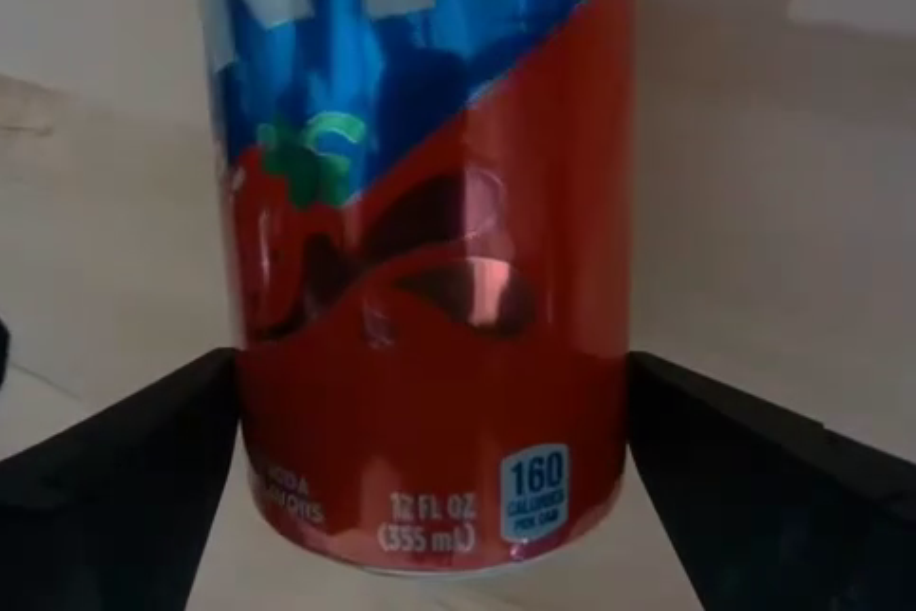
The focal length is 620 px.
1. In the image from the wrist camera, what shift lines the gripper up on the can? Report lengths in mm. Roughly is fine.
left by 7 millimeters; up by 56 millimeters
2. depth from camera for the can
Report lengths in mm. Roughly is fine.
71 millimeters
